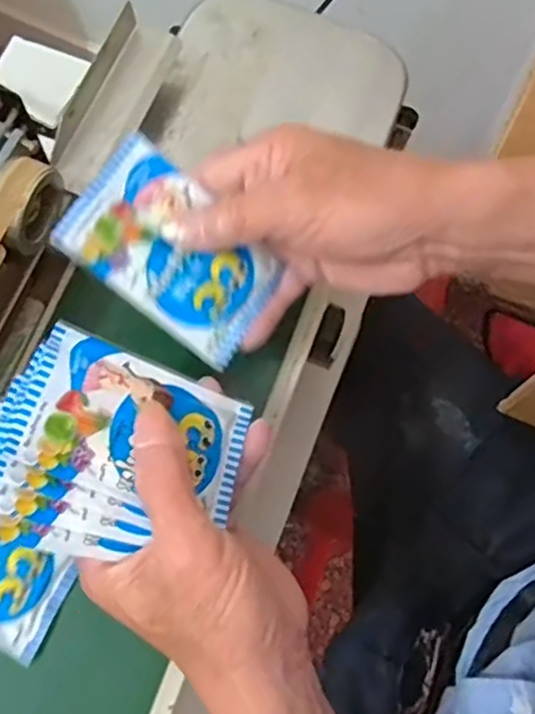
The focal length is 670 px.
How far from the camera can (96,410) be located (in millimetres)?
286

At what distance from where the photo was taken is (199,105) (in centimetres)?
41.9

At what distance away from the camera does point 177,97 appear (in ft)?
1.384

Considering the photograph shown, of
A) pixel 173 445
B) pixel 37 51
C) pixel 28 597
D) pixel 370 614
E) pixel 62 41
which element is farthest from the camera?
pixel 62 41

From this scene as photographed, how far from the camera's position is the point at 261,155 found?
316mm

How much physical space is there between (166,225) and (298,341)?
11.7 cm

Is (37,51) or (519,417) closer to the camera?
(519,417)

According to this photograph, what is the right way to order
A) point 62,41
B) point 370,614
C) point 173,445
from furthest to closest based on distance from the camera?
point 62,41 > point 370,614 > point 173,445

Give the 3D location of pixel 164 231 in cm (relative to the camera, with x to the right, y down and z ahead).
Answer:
(-4.9, -5.9, 31.0)

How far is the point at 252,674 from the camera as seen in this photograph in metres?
0.270

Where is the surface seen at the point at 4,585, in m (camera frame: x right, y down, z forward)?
(-0.134, 0.116, 0.334)

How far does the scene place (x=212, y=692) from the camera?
0.278 meters

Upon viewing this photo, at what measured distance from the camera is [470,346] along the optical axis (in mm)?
662

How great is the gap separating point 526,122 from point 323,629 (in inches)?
37.45

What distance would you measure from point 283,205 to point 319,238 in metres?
0.021

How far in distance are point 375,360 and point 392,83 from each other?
25.3 centimetres

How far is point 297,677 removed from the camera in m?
0.286

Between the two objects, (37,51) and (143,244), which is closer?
(143,244)

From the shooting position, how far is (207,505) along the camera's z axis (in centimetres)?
30.3

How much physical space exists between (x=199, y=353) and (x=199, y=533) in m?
0.095

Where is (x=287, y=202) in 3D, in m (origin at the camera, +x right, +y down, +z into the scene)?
(0.008, -0.067, 0.289)

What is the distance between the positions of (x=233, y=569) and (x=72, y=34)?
137.0 centimetres

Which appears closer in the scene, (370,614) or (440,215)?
(440,215)
